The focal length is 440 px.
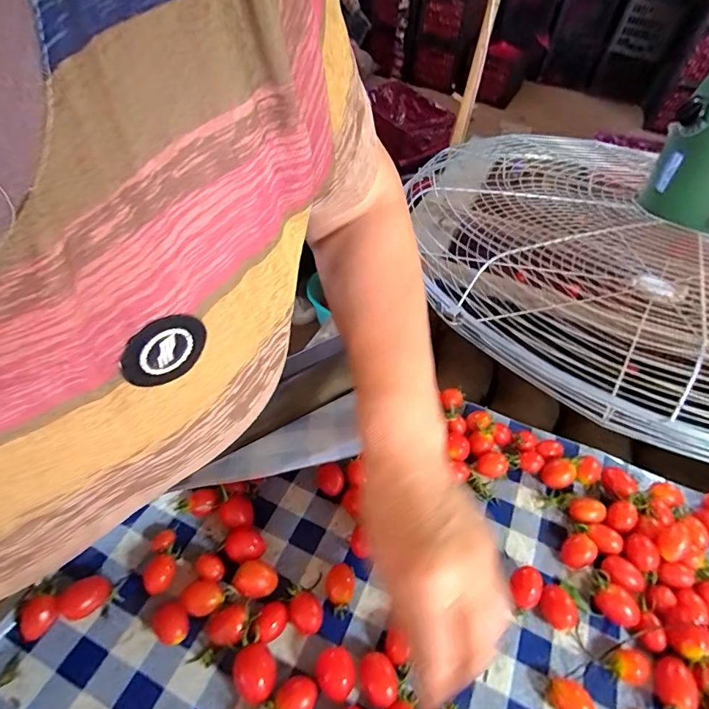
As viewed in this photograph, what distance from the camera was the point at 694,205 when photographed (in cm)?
52.0

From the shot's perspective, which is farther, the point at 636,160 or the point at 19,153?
the point at 636,160

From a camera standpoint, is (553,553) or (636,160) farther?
(636,160)

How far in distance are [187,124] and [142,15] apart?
3.4cm

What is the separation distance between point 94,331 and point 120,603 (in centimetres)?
26.9

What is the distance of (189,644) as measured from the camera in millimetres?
326

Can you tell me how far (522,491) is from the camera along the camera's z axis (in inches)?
16.83

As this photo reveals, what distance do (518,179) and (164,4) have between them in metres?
0.93

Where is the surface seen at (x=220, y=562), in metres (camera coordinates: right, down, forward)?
(-0.107, 0.166, 0.351)

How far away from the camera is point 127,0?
0.14 m

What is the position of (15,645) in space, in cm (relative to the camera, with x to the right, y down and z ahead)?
(-24.2, 20.8, 31.5)

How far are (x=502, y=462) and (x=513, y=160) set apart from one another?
0.77 metres

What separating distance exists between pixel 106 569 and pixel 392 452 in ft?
0.84

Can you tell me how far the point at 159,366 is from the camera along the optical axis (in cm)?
19.2

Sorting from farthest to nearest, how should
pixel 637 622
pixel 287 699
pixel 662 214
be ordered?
pixel 662 214 > pixel 637 622 > pixel 287 699

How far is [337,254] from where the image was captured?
32.8 cm

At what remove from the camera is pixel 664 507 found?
411mm

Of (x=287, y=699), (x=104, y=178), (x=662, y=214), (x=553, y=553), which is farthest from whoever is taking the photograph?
(x=662, y=214)

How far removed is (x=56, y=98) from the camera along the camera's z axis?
14.2cm

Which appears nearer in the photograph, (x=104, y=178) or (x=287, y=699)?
(x=104, y=178)

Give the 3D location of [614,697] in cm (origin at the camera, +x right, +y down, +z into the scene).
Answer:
(19.1, 25.2, 32.3)

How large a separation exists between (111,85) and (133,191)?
34 mm

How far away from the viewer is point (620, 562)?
1.223ft
